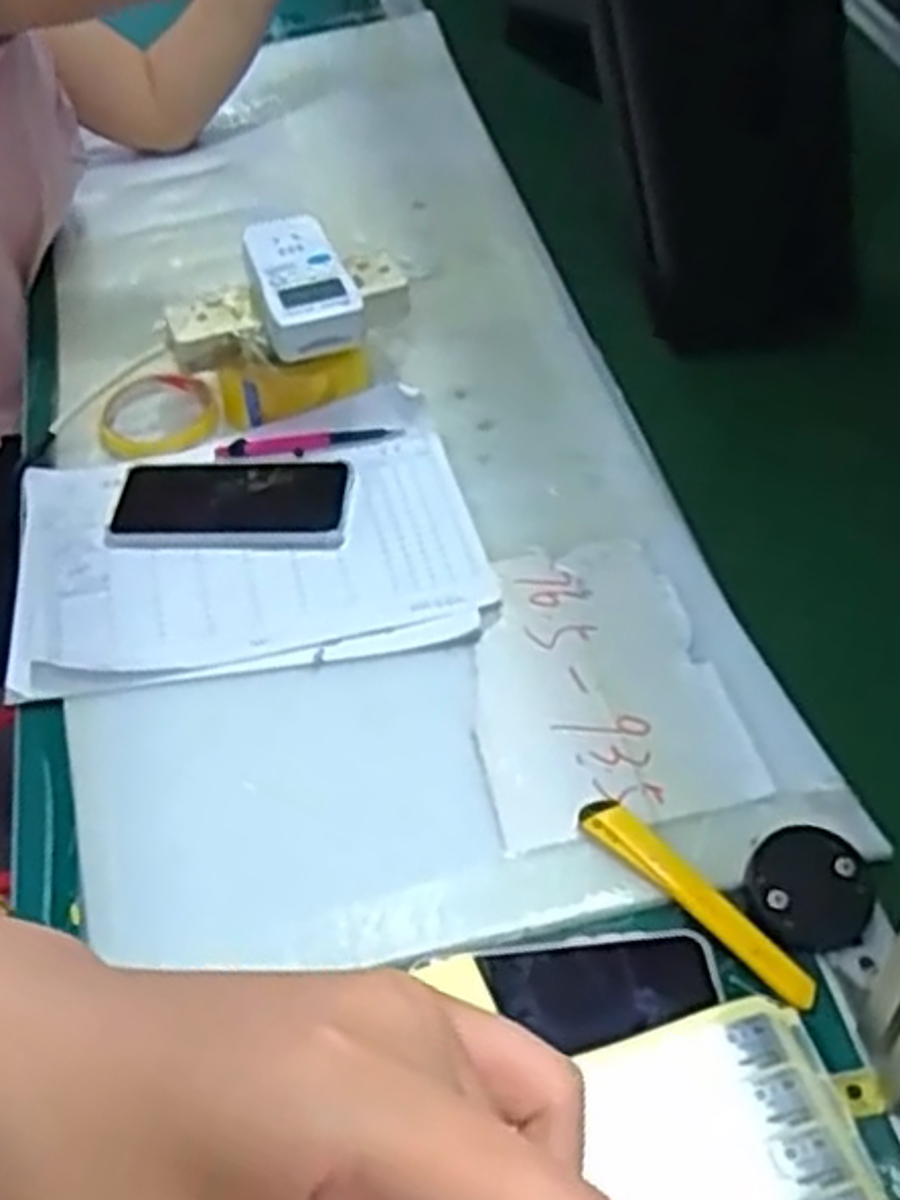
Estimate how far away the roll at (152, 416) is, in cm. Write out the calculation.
Opposite edges: (98, 431), (219, 406)
Real span across the line of sight ≈ 9.1 cm
Span in the image = √((219 − 98)² + (431 − 406)²) = 124 px
Focal length ≈ 1290 px
Depth = focal length × real span ÷ span in the image = 1290 × 9.1 ÷ 124 = 94.7 cm
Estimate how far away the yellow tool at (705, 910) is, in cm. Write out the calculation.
Opposite edges: (586, 805), (814, 997)
Real span across the line of sight ≈ 14.8 cm
Span in the image = √((814 − 586)² + (997 − 805)²) = 298 px
Depth = focal length × real span ÷ span in the image = 1290 × 14.8 ÷ 298 = 64.1 cm
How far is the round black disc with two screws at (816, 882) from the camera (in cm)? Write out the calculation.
Opposite edges: (742, 891), (875, 891)
Real span across the line of sight ≈ 6.6 cm
Span in the image = 875 − 742 = 133 px
Depth = focal length × real span ÷ span in the image = 1290 × 6.6 ÷ 133 = 64.0 cm
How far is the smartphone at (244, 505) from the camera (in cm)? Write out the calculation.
Opposite edges: (116, 503), (347, 503)
Real span across the line of sight ≈ 15.7 cm
Span in the image = 347 − 116 = 231 px
Depth = focal length × real span ÷ span in the image = 1290 × 15.7 ÷ 231 = 87.7 cm
